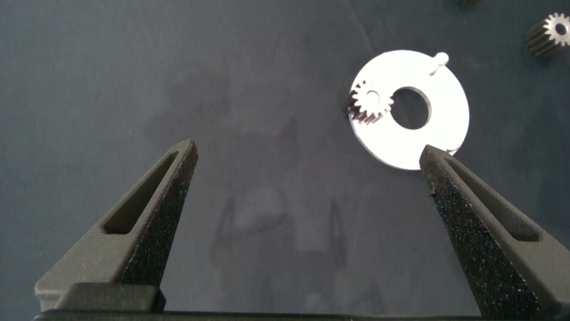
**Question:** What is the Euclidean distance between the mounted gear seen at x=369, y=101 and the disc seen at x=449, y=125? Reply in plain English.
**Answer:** Taking depth into account, the mounted gear seen at x=369, y=101 and the disc seen at x=449, y=125 are 11 centimetres apart.

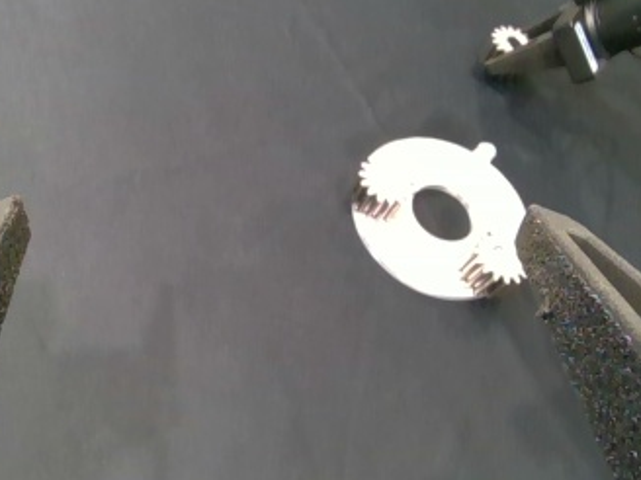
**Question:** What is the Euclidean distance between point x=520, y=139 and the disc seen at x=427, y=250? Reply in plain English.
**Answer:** Taking depth into account, point x=520, y=139 and the disc seen at x=427, y=250 are 16 centimetres apart.

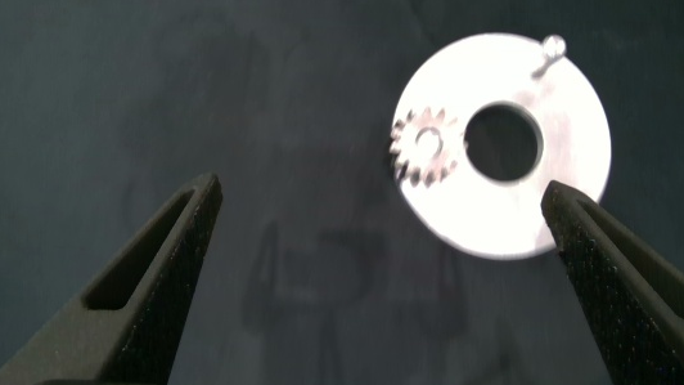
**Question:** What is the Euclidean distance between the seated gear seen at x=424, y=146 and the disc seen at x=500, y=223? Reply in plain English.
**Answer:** Taking depth into account, the seated gear seen at x=424, y=146 and the disc seen at x=500, y=223 are 7 centimetres apart.

